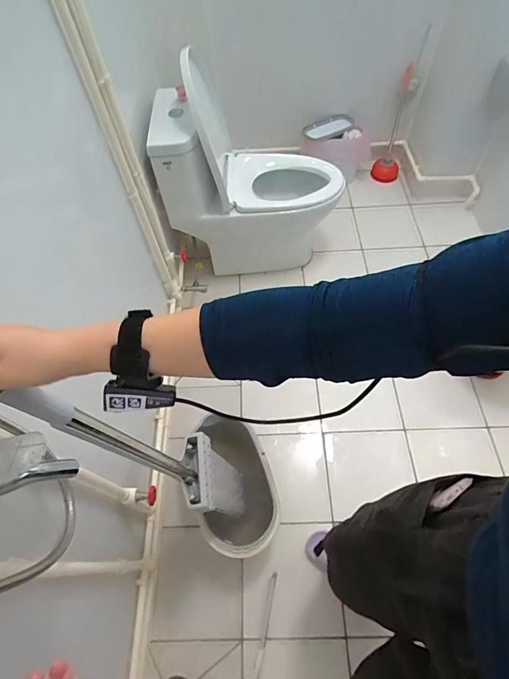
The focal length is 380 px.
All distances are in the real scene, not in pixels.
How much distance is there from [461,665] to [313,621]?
1011 millimetres

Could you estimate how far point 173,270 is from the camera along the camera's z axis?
154.1cm

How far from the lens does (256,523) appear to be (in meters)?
1.25

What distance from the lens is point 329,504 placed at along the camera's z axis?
1.34m

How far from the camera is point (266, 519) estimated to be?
1265mm

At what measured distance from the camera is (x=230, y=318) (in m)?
0.33

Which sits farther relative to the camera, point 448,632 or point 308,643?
point 308,643

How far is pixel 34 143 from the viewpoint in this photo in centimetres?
98.7

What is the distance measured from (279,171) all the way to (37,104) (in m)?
0.95

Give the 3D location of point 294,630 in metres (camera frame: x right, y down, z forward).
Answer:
(0.121, 0.891, 1.162)

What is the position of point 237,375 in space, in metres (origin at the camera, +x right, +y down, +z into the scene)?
(-0.016, 0.033, 0.357)

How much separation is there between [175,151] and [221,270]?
2.054ft

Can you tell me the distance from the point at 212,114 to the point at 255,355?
61.74 inches

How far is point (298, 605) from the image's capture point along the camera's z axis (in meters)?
1.20

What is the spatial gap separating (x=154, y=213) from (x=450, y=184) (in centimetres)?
147.6

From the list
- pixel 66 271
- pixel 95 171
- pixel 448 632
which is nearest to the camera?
pixel 448 632

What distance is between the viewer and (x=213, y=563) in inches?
51.49

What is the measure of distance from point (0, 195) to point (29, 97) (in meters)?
0.29

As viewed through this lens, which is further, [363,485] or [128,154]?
[363,485]

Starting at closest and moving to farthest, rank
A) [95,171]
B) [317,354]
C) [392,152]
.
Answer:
[317,354]
[95,171]
[392,152]

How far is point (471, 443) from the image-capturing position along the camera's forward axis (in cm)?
110.7

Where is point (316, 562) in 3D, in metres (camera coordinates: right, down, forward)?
(0.202, 0.731, 1.245)

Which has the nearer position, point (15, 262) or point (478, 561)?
point (478, 561)
